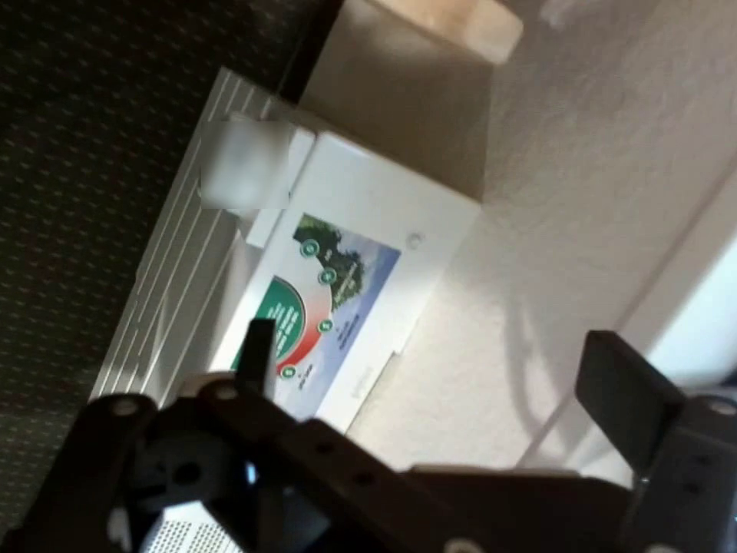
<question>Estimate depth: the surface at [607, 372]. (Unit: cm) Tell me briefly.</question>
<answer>From the viewpoint of this photo, the surface at [607, 372] is 15 centimeters away.</answer>
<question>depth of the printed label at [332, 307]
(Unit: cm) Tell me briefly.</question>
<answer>Along the camera's viewing axis, the printed label at [332, 307] is 38 centimeters out.</answer>
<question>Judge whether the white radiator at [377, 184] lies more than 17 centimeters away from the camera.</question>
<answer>yes</answer>
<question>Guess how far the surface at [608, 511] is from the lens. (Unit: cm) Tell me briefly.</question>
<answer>The camera is separated from the surface at [608, 511] by 9 centimeters.</answer>
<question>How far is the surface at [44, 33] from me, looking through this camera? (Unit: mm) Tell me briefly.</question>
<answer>The camera is separated from the surface at [44, 33] by 767 millimeters.</answer>
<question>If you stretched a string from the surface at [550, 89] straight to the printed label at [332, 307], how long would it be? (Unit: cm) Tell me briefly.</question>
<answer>Between the surface at [550, 89] and the printed label at [332, 307], the distance is 20 centimeters.</answer>
